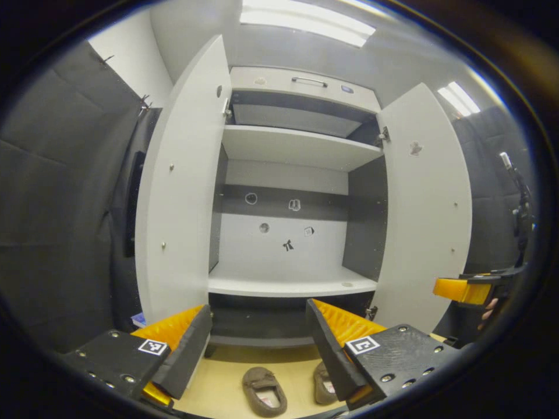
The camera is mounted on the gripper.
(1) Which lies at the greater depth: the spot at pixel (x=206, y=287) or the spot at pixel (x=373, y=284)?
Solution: The spot at pixel (x=373, y=284)
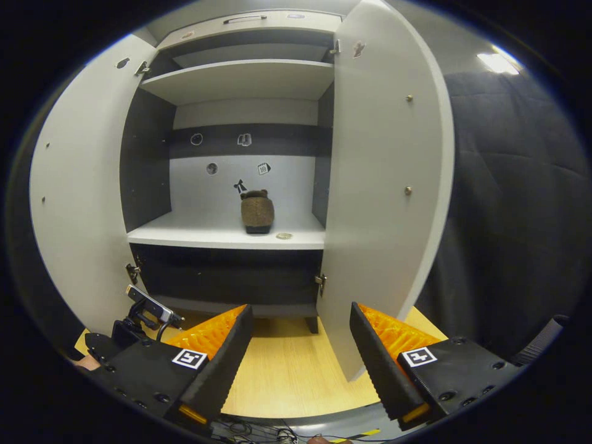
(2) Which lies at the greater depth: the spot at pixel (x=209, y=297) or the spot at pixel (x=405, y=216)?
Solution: The spot at pixel (x=209, y=297)
